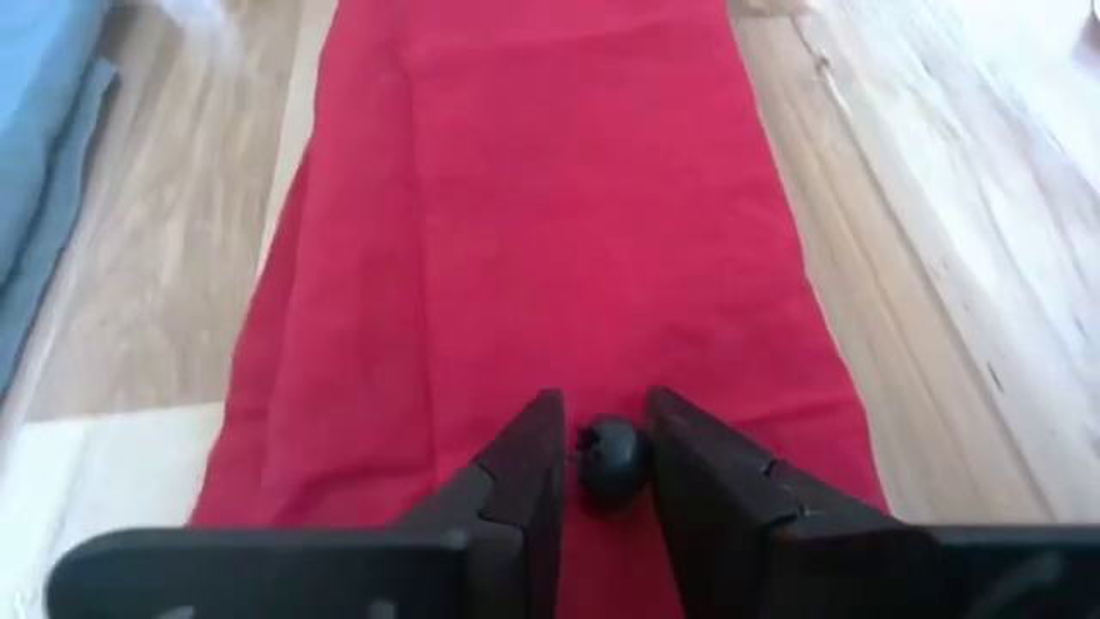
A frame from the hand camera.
The red cloth located at (550, 226) and the dark berry located at (605, 459): distance, in centimeters? Spell it out. Answer: six centimetres
Distance of the dark berry located at (605, 459) from the lens, in centimeters? Spell it out. Answer: ten centimetres
